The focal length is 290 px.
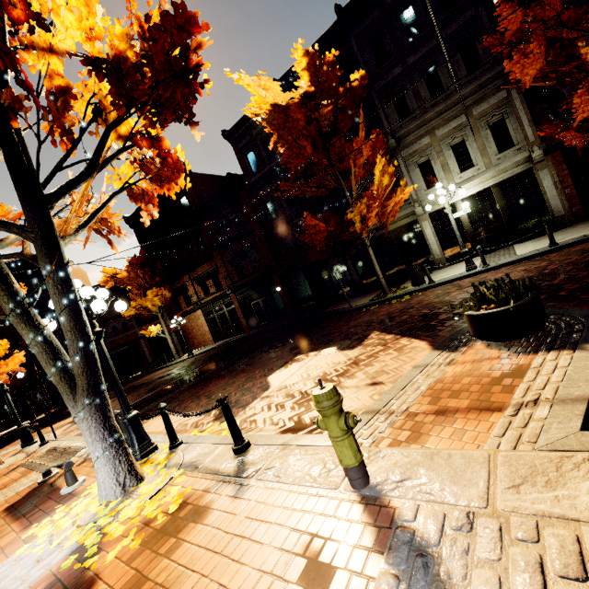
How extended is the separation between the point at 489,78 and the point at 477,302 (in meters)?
13.5

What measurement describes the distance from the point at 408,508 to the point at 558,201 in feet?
51.4

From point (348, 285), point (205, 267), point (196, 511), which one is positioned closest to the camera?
point (196, 511)

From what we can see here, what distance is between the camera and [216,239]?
24.5m

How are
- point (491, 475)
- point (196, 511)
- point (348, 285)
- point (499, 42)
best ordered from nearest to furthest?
1. point (491, 475)
2. point (196, 511)
3. point (499, 42)
4. point (348, 285)

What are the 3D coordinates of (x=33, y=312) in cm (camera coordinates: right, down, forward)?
(-419, 29, 473)

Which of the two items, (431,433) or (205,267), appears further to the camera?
(205,267)

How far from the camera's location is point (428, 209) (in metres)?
11.9

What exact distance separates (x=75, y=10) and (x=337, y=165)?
513 inches

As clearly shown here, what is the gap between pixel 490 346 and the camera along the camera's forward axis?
4.52 m

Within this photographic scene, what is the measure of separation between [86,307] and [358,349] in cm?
610

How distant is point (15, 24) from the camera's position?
10.1 ft

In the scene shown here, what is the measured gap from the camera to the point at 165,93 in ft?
13.9

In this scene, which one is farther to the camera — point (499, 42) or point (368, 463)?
point (499, 42)

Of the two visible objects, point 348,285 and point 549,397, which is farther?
point 348,285

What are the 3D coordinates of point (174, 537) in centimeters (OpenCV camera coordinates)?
(-126, 255, 309)

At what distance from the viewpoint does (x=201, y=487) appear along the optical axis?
3.84 meters

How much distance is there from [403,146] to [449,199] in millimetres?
5472

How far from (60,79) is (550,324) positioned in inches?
313

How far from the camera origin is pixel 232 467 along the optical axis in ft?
13.1

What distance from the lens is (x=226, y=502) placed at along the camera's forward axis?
332 cm

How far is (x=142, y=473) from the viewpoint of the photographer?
4855 millimetres

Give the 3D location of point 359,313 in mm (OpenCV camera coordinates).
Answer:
(2886, 839, 13102)
